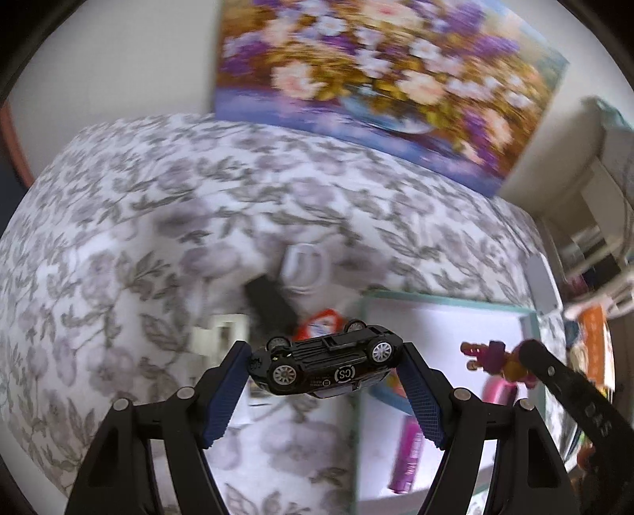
**Question:** Guess how far the floral bedspread seen at (119, 237) is from the lens. [centimetres] Round it.
**Answer:** Around 22 centimetres.

**Question:** between the point at (459, 346) and the point at (192, 160) which is further from camera
**Answer:** The point at (192, 160), by depth.

**Question:** Estimate how far from the lens the point at (167, 95) is. [centimetres] Round it.
**Answer:** The point at (167, 95) sits about 34 centimetres away.

**Question:** how about the point at (122, 193), is it farther than 11 centimetres from the camera
**Answer:** Yes

**Question:** Distance of the point at (261, 221) from the lens in centimetres? Round it.
**Answer:** Its depth is about 27 centimetres.

**Question:** Checking: how far is the point at (495, 225) from my camera right now in centimetres? Round it.
**Answer:** Maybe 37 centimetres.

**Question:** is the point at (317, 206) further away than 43 centimetres from cam
**Answer:** No

